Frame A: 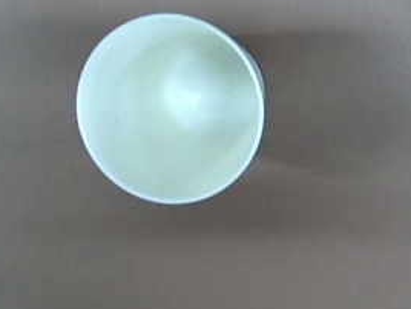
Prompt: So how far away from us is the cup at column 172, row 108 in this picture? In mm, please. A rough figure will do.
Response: About 322 millimeters.

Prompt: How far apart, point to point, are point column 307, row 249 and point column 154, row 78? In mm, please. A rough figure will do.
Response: About 122 millimeters.

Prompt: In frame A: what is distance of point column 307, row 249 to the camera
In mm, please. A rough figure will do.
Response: About 323 millimeters.

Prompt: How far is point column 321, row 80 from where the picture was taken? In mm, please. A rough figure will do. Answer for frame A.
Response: About 303 millimeters.

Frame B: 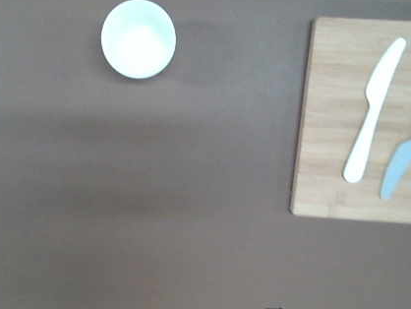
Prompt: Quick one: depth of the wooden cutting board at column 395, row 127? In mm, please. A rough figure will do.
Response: About 474 millimeters.

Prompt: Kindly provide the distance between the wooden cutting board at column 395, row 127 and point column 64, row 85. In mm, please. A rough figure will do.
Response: About 409 millimeters.

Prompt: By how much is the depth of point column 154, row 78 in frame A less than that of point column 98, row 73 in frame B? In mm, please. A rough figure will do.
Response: 160 millimeters.

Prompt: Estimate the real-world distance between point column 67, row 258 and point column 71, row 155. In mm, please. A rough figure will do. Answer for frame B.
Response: About 145 millimeters.

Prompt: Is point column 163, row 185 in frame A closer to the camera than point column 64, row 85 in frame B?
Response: Yep.

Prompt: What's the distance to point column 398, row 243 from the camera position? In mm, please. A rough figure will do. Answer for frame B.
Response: About 508 millimeters.

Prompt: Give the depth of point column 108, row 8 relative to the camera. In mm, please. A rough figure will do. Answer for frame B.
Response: About 460 millimeters.

